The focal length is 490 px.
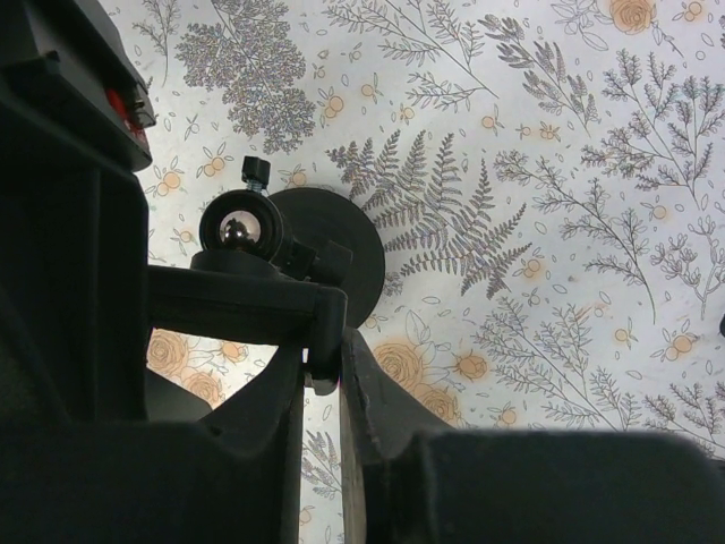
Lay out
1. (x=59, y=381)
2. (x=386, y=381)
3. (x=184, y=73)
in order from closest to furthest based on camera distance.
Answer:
(x=59, y=381) < (x=386, y=381) < (x=184, y=73)

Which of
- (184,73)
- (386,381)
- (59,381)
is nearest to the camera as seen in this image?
(59,381)

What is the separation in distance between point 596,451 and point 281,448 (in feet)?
0.167

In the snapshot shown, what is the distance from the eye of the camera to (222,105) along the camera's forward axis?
353 mm

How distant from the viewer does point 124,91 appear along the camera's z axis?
0.095m

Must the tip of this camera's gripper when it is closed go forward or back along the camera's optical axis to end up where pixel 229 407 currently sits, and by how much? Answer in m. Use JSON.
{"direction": "back", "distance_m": 0.065}

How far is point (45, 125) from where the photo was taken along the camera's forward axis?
0.230ft

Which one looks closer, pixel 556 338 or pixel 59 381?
pixel 59 381

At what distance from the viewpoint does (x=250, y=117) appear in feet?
1.159

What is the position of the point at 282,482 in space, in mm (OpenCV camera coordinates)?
(-12, 32, 73)

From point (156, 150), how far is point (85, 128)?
11.74 inches

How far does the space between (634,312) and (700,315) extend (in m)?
0.045

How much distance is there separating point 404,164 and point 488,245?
0.083m

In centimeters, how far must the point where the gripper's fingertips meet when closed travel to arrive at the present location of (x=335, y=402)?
22.2

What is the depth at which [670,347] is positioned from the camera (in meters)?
0.358

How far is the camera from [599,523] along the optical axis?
0.031 m

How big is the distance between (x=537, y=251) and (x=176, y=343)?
0.890 ft

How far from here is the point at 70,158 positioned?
80 millimetres

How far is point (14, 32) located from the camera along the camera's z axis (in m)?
0.064

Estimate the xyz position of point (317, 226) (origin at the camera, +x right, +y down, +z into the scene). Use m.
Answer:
(-0.031, -0.032, 0.338)

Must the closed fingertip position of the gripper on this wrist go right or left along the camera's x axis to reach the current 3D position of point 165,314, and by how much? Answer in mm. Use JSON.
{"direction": "left", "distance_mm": 42}

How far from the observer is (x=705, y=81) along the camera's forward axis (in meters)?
0.356

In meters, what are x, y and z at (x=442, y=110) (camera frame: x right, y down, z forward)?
(0.056, -0.115, 0.354)

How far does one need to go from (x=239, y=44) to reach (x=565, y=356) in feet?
1.068

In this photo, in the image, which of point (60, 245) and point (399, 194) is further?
point (399, 194)

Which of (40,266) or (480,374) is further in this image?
(480,374)

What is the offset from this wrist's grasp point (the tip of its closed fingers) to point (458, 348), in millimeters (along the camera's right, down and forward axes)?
(80, 35, 209)
